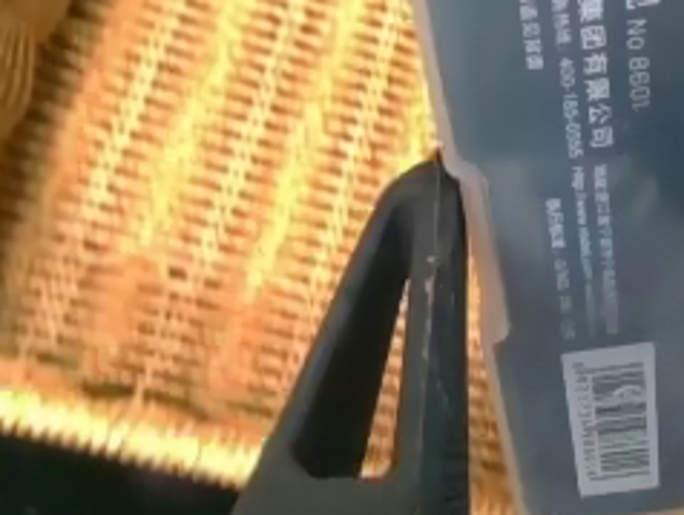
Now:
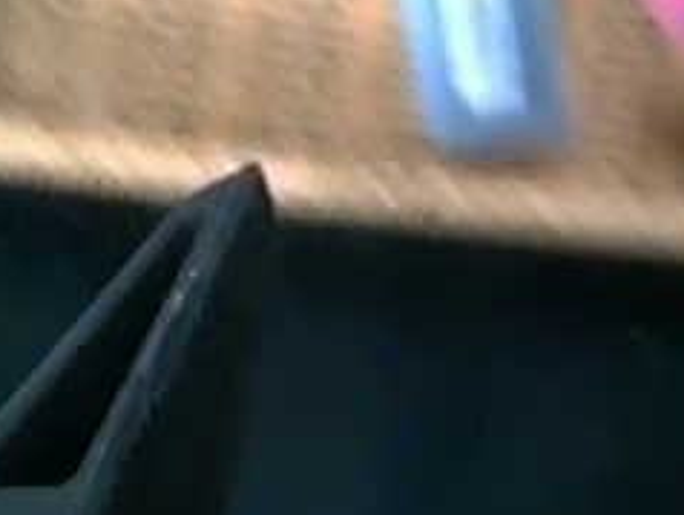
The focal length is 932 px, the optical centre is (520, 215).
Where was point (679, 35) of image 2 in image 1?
hidden
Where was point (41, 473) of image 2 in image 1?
on the gripper
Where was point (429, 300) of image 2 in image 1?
out of view
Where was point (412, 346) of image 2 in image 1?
out of view
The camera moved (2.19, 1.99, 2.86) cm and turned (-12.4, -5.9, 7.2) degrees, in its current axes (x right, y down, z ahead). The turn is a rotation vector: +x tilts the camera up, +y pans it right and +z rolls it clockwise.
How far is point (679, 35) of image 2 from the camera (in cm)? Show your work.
Match in image 1: hidden, so can't triangulate
Depth ≈ 18.1 cm
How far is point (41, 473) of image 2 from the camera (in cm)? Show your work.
Match in image 1: it moves with the camera, so can't triangulate
Depth ≈ 8.1 cm
